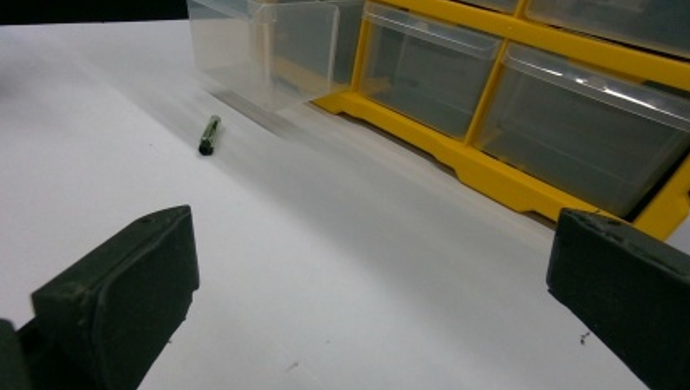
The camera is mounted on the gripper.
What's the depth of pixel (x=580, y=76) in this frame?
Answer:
21.9 cm
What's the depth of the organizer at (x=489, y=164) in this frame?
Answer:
26.9 cm
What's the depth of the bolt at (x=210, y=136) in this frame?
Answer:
28.0 cm
